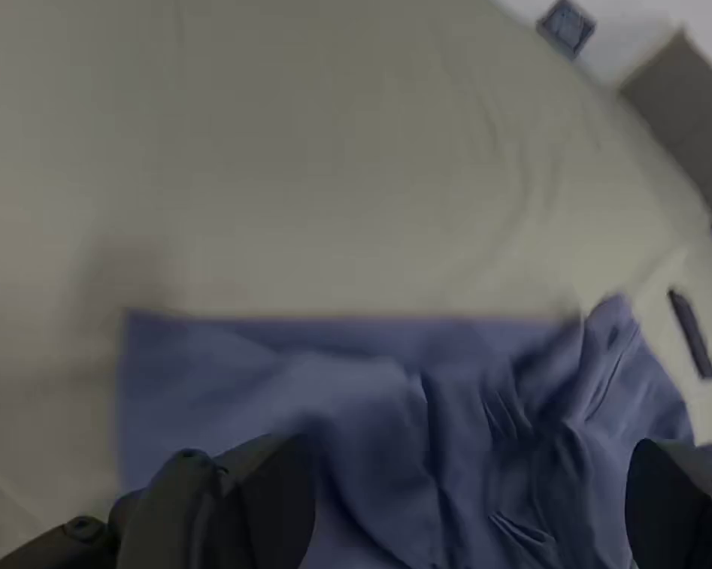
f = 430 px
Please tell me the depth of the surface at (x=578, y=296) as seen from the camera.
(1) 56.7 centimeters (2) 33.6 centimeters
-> (2) 33.6 centimeters
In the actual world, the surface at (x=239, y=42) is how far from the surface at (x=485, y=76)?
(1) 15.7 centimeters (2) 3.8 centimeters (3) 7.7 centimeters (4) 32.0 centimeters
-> (4) 32.0 centimeters
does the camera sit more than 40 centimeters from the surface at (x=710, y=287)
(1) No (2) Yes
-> (2) Yes
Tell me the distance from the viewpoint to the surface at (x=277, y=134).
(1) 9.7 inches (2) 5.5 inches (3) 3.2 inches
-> (1) 9.7 inches
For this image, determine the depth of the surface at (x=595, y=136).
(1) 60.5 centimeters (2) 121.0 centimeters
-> (1) 60.5 centimeters
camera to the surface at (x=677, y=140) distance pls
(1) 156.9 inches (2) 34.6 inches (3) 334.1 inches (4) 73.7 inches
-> (2) 34.6 inches
